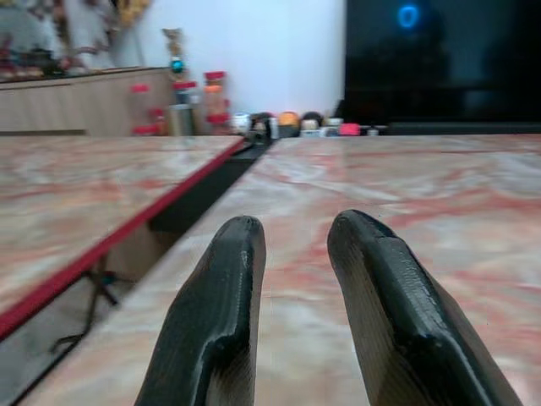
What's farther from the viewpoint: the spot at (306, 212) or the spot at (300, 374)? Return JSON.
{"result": "spot at (306, 212)"}
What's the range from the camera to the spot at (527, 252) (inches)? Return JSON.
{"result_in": 11.7}
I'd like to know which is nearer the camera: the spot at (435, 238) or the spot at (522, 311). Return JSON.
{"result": "spot at (522, 311)"}
